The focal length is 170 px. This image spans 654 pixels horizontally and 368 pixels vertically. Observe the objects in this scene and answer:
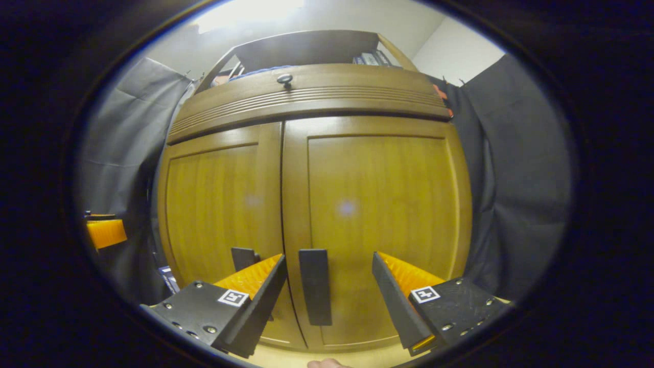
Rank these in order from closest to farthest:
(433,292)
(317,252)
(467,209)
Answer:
(433,292) < (317,252) < (467,209)

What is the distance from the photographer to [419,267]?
171mm

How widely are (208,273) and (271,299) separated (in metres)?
0.19

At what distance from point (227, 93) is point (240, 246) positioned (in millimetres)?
339

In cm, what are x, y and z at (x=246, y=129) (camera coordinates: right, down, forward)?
(-12.1, -9.8, 20.6)

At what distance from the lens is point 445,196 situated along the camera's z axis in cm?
18.5

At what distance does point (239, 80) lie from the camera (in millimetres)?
249

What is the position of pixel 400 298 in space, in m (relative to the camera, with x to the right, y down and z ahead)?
(0.044, 0.077, 0.071)

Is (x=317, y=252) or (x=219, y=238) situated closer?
(x=317, y=252)

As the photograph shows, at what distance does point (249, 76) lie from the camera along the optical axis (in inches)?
9.87

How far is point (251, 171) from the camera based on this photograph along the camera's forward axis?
197mm

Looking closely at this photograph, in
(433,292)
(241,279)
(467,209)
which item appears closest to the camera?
(433,292)

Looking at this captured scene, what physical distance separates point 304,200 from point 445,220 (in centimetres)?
19.2

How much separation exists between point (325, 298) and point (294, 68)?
44.4cm

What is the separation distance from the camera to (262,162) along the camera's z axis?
19.7 cm

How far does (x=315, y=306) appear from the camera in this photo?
0.460 ft

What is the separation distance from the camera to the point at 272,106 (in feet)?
0.69

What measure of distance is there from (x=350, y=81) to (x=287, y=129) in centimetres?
17.2

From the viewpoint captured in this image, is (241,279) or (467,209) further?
(467,209)

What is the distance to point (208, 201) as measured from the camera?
7.63 inches

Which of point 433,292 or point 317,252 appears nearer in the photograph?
point 433,292

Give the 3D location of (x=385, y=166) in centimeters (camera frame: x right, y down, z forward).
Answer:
(7.1, -3.0, 19.2)

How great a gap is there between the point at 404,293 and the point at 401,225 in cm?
11.6
